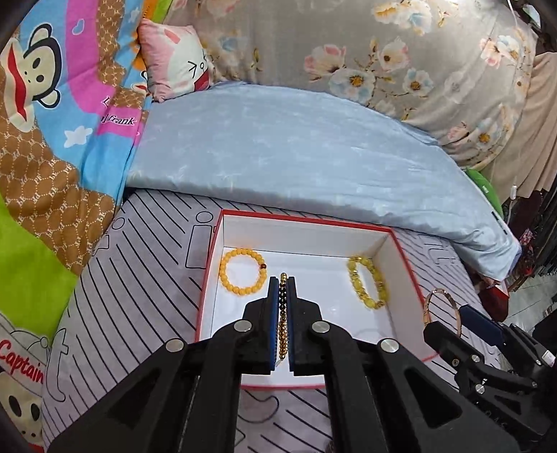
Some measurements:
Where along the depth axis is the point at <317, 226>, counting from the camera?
around 0.268 m
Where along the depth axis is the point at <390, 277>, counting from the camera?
around 0.268 m
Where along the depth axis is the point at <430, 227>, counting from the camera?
around 0.379 m
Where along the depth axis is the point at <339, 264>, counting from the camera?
around 0.301 m
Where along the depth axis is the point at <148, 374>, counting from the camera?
around 0.045 m
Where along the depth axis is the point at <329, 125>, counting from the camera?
around 0.659 m
